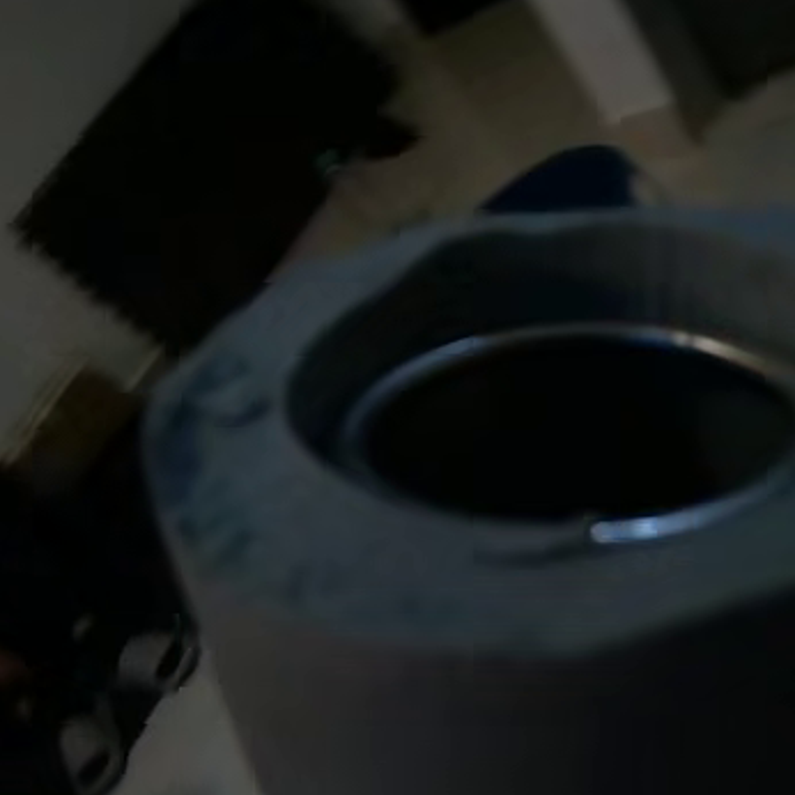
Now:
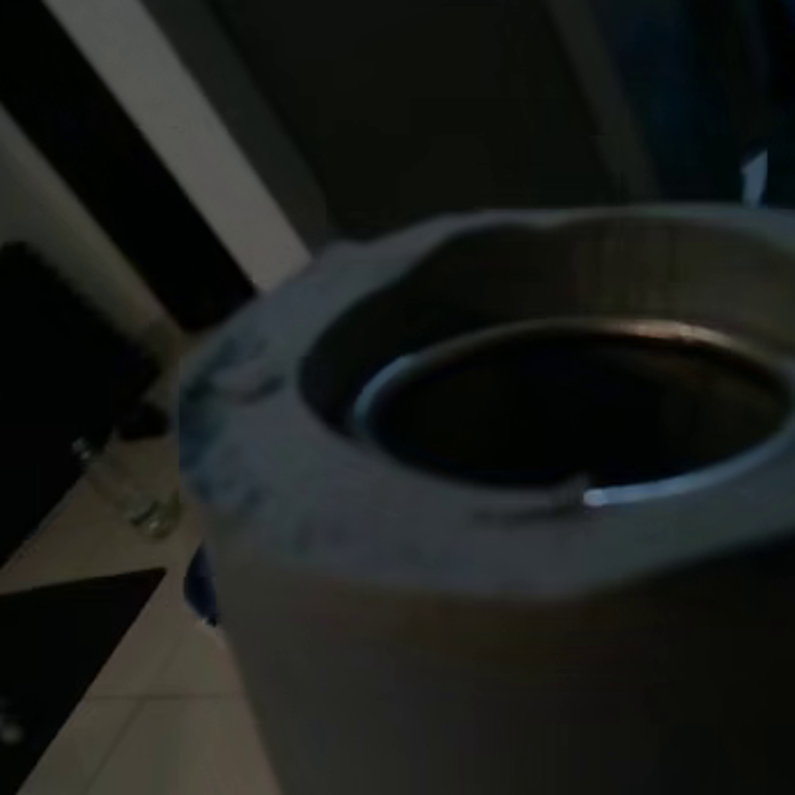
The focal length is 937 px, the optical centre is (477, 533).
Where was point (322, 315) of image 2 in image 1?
on the gripper
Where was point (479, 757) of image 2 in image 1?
on the gripper
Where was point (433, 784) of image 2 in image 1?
on the gripper
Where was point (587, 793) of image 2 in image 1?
on the gripper
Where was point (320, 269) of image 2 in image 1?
on the gripper
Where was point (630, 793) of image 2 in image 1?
on the gripper
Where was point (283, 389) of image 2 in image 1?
on the gripper
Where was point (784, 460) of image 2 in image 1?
on the gripper
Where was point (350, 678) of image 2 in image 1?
on the gripper
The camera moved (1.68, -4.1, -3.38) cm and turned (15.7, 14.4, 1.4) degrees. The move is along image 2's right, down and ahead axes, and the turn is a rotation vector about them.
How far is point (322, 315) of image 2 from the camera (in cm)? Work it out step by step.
Same point in image 1: it moves with the camera, so can't triangulate
Depth: about 8.4 cm
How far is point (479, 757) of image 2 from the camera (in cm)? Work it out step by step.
Same point in image 1: it moves with the camera, so can't triangulate
Depth: about 6.1 cm
